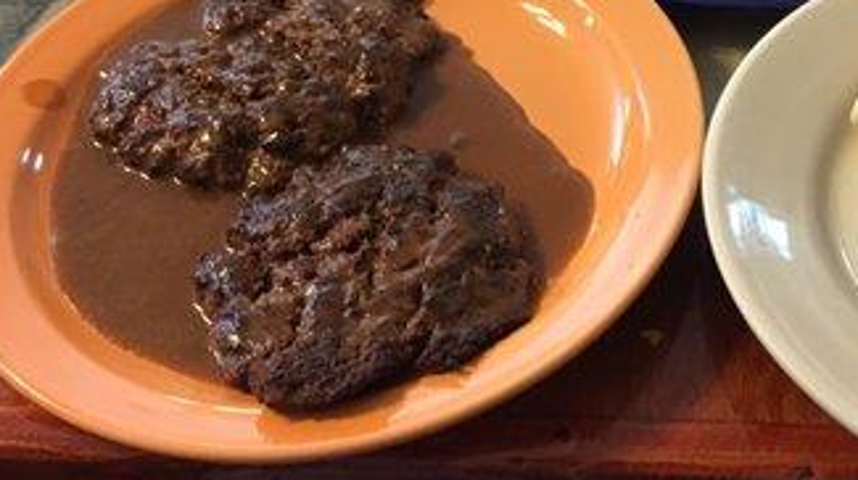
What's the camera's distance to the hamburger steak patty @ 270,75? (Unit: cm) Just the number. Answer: 74
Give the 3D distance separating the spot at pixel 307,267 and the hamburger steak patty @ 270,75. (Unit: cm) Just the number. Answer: 10
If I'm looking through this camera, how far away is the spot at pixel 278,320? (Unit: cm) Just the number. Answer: 66
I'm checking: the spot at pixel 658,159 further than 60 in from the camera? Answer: no
